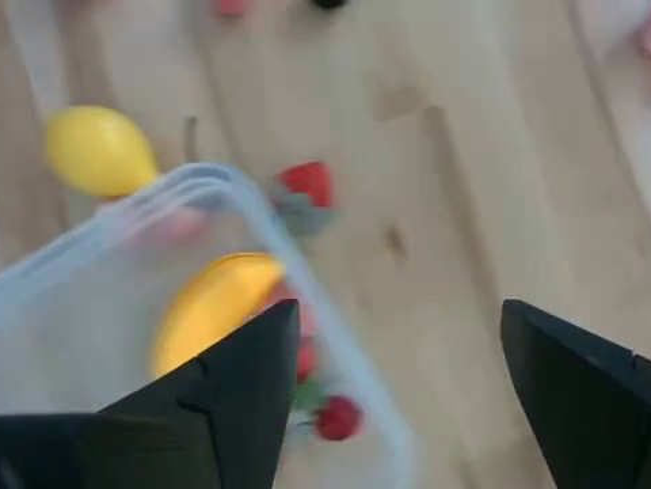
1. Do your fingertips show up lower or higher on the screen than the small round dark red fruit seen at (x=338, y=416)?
higher
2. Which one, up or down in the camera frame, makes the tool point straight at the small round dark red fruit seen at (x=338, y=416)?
down
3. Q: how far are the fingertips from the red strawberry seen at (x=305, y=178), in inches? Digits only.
5.3
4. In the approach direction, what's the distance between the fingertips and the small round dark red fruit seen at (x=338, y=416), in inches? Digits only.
4.0
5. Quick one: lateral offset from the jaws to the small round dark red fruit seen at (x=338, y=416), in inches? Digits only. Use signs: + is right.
-1.2
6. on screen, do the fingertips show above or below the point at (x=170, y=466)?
above
